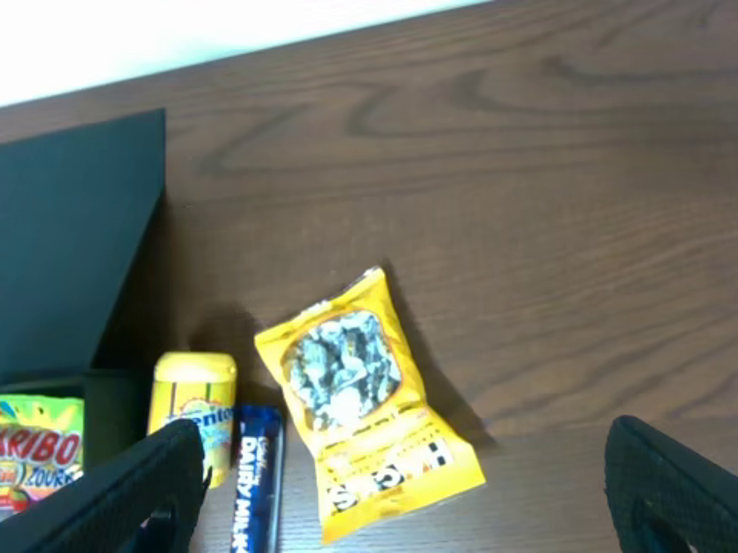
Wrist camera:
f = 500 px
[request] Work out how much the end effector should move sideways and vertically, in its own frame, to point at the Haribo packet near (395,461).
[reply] left by 0.2 cm, down by 18.0 cm
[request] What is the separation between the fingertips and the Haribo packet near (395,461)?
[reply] 25.3 cm
